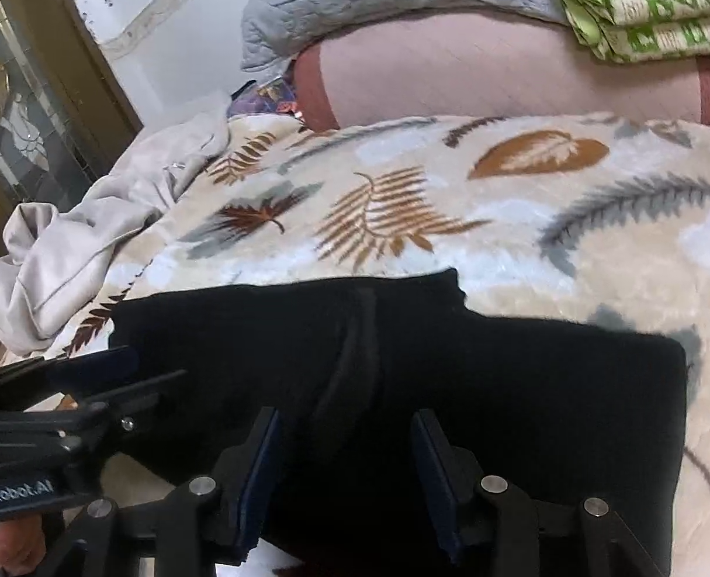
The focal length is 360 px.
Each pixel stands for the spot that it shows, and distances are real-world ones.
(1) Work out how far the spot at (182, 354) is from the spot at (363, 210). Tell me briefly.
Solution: 20.3 cm or so.
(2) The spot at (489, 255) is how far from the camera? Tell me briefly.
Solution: The depth is 23.3 cm.
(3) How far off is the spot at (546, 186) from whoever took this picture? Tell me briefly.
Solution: Looks like 27.4 cm.
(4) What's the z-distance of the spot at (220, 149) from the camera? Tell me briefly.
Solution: It's roughly 65.8 cm from the lens.
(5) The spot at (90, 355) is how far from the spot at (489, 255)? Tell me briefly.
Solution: Close to 25.9 cm.
